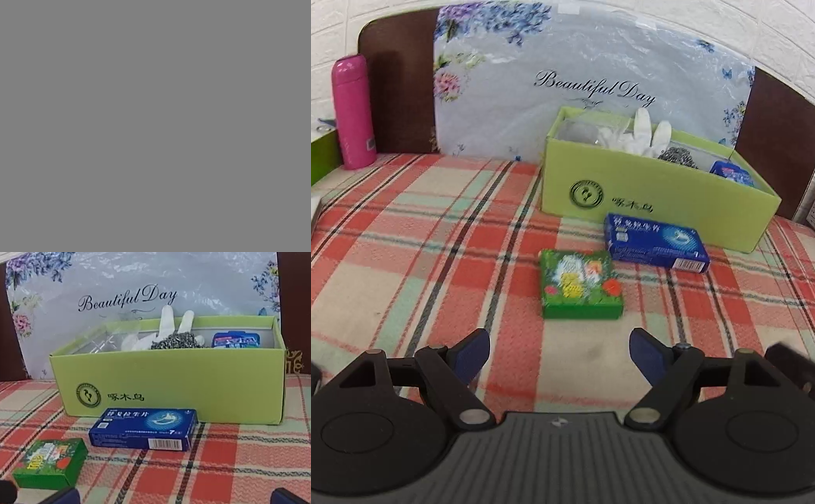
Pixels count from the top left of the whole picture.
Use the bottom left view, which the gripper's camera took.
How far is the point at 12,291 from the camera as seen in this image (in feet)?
1.697

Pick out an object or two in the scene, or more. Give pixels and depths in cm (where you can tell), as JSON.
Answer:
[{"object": "light green carton", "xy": [173, 388], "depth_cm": 32.4}, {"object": "blue medicine box", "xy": [144, 429], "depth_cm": 30.3}, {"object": "steel scourer", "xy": [177, 342]}, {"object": "blue packet", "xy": [236, 341]}]

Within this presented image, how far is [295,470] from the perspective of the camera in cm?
23.9

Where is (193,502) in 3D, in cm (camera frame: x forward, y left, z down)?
(22.2, -3.0, 10.0)

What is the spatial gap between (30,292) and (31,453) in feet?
1.126

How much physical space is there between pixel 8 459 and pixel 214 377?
0.255m

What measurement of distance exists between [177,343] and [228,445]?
0.131 m

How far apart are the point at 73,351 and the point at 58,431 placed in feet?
0.376

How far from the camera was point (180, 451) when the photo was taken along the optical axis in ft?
0.947

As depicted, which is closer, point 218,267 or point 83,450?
point 83,450

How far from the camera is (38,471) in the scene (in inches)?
10.15

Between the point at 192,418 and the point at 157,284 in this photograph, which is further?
the point at 157,284

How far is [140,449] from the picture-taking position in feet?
0.982

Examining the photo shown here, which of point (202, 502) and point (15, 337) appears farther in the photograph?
point (15, 337)

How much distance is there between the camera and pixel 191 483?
0.245 m

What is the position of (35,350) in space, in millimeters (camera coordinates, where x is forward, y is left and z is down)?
(556, 236, -60)

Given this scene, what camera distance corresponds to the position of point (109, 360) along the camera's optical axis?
13.14 inches

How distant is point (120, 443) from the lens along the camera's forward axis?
305 millimetres
